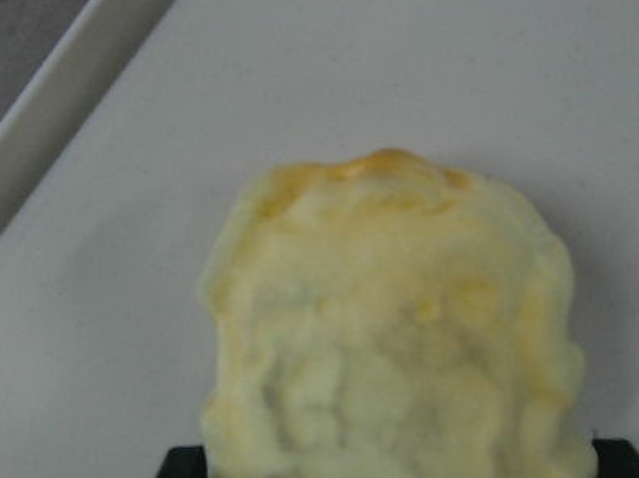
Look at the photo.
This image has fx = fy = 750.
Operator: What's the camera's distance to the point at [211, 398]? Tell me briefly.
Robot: The point at [211, 398] appears at a camera distance of 13.7 centimeters.
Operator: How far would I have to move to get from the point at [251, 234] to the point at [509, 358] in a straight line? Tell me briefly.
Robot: The distance from the point at [251, 234] to the point at [509, 358] is 5.0 centimeters.
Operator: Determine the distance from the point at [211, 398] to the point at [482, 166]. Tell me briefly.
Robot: Measured point to point, the point at [211, 398] and the point at [482, 166] are 7.4 centimeters apart.
